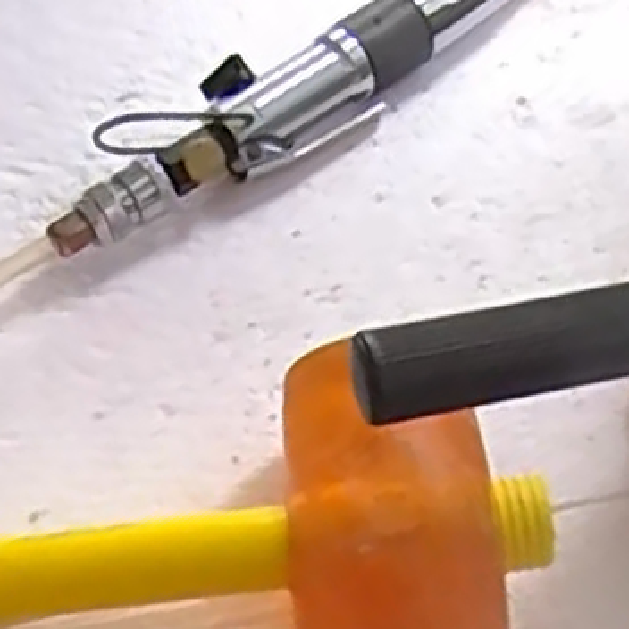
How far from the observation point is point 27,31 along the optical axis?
52.4cm

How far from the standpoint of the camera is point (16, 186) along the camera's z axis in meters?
0.483

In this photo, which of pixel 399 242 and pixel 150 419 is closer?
pixel 150 419

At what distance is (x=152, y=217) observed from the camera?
1.533 feet

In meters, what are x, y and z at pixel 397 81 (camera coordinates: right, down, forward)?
(0.035, -0.099, 0.516)

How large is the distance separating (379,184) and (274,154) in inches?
1.78

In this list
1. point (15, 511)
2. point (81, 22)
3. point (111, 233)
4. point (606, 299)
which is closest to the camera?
point (606, 299)

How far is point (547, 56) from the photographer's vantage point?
21.15 inches

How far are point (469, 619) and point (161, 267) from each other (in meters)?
0.199

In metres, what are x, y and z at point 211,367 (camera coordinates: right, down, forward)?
(-0.038, 0.019, 0.440)

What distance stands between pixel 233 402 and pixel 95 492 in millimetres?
59

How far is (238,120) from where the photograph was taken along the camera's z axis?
1.534ft

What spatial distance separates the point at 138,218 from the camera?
464 mm

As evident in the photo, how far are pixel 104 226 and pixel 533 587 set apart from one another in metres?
0.206

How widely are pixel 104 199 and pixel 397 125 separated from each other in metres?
0.131

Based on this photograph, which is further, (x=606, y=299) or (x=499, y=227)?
(x=499, y=227)

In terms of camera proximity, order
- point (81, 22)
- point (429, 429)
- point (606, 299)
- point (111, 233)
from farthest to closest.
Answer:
point (81, 22) → point (111, 233) → point (429, 429) → point (606, 299)

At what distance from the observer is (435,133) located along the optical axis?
50.9 centimetres

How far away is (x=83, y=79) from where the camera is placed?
50.9 cm

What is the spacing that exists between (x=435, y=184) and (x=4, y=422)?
0.644 feet

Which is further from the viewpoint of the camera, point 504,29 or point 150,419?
point 504,29

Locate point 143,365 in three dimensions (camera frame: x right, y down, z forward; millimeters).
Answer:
(-63, 19, 439)

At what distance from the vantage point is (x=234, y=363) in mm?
441
